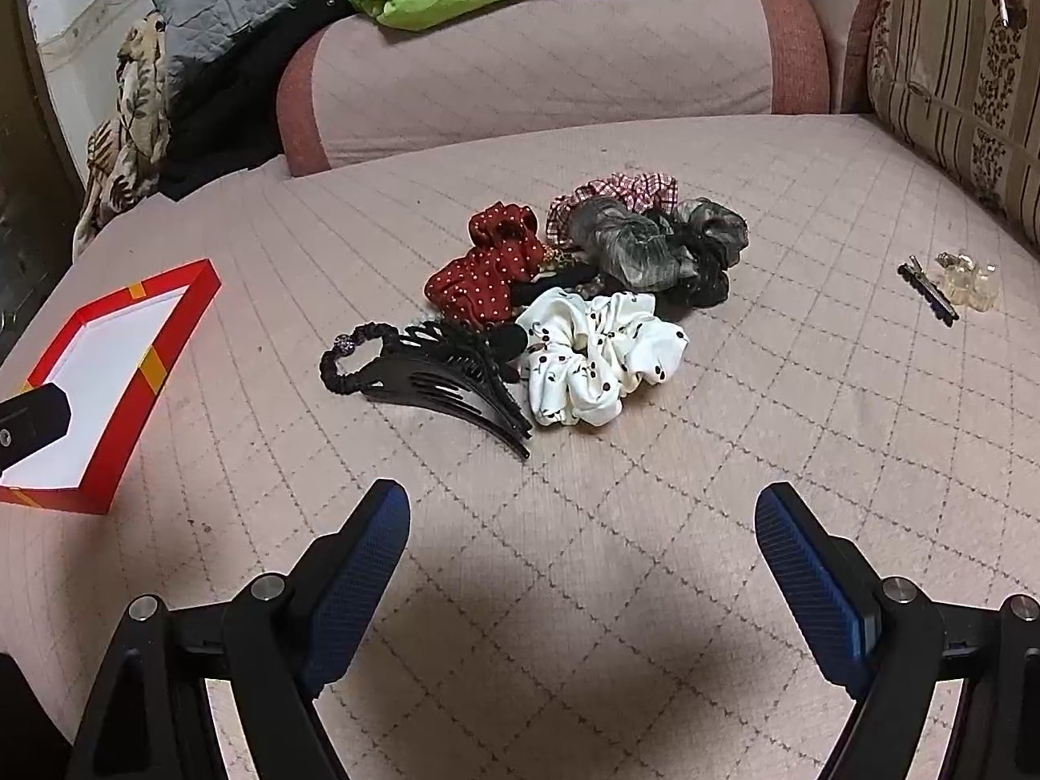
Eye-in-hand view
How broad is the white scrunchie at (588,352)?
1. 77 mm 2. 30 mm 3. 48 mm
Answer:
1
